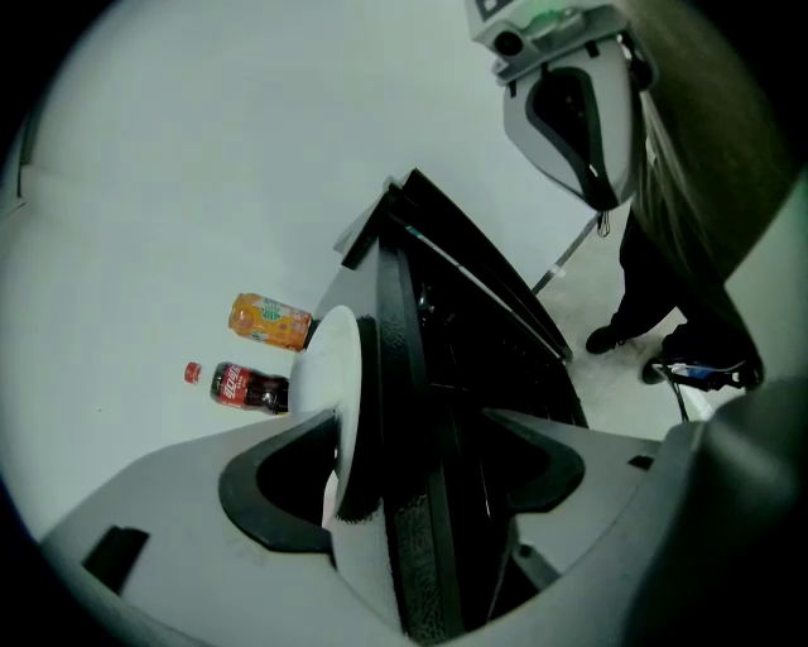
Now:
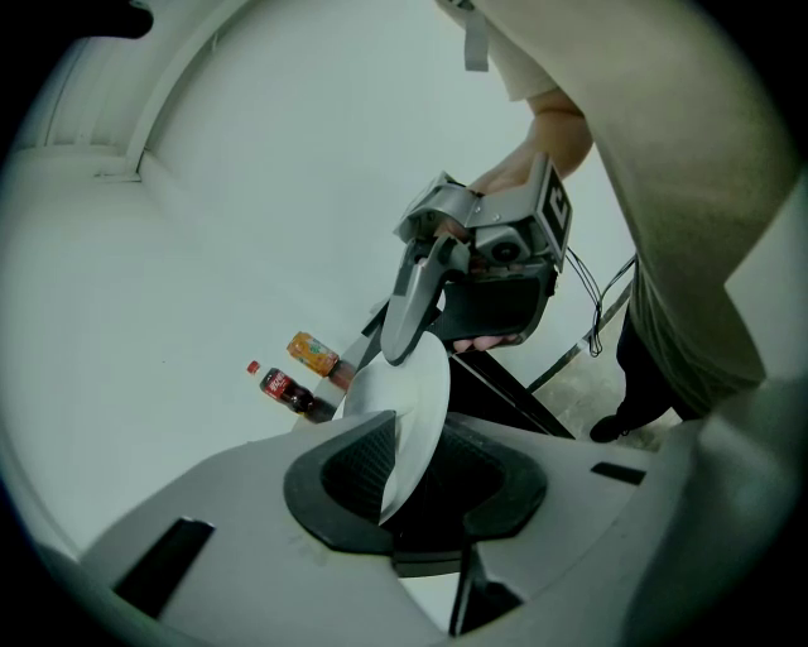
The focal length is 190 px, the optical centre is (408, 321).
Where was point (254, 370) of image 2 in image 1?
[195, 377]
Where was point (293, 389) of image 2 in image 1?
[261, 384]
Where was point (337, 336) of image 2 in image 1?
[294, 292]
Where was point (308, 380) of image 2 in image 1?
[278, 364]
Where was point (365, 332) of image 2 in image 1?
[348, 263]
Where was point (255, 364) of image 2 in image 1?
[194, 367]
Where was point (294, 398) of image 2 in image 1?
[267, 396]
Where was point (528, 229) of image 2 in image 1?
moved
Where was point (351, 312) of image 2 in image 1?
[309, 256]
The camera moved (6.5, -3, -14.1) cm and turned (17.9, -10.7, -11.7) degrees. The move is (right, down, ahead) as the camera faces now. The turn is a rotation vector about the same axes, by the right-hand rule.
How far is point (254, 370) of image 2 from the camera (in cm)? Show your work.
Same point in image 1: (195, 377)
Lens distortion: too large to triangulate
Depth ≈ 33.9 cm
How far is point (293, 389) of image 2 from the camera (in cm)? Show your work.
Same point in image 1: (261, 384)
Lens distortion: too large to triangulate
Depth ≈ 36.4 cm
